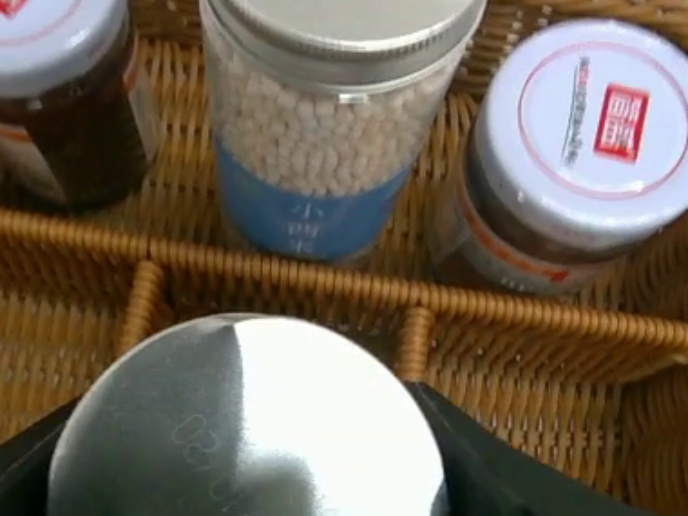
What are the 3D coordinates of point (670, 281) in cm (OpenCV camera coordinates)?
(11.0, 0.8, 25.0)

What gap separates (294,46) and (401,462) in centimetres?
7.7

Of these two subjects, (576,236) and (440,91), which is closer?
(440,91)

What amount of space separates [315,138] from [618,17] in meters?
0.159

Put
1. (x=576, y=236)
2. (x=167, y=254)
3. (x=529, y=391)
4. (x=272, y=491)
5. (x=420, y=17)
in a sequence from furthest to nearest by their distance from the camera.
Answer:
(x=529, y=391) > (x=167, y=254) > (x=576, y=236) > (x=420, y=17) > (x=272, y=491)

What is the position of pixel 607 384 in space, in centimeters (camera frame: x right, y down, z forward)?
(9.5, 4.6, 26.2)

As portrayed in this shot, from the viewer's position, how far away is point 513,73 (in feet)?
0.648

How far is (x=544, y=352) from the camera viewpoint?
241 millimetres

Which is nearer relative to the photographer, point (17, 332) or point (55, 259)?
point (55, 259)

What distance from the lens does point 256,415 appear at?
0.095m

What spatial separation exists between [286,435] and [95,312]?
0.184 metres

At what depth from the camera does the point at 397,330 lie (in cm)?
23.1

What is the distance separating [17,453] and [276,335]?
0.042 meters

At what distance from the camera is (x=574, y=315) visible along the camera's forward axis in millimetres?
220

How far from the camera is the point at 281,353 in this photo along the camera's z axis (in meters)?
0.099

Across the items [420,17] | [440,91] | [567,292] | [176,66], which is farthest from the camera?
[176,66]

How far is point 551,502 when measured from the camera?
84mm

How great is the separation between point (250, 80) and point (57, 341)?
5.92 inches

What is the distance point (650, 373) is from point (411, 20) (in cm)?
16.6

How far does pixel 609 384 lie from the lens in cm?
26.2

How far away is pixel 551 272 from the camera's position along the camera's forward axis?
217 millimetres

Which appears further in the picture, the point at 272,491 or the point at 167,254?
the point at 167,254

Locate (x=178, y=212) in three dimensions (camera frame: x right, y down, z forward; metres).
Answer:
(-0.065, -0.018, 0.278)
